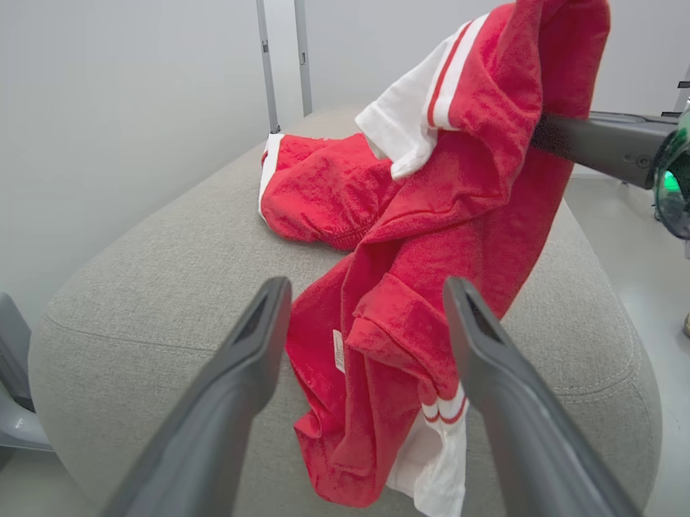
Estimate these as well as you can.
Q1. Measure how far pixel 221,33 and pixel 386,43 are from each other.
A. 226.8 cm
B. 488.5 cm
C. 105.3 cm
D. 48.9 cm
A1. D

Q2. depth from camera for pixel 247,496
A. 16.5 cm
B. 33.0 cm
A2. B

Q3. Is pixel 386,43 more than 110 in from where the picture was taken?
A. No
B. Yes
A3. A

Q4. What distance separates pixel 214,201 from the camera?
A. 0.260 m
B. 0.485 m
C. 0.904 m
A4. B

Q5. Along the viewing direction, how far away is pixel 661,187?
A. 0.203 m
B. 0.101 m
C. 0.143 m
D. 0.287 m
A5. C

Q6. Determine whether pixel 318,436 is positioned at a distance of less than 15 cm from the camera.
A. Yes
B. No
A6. B

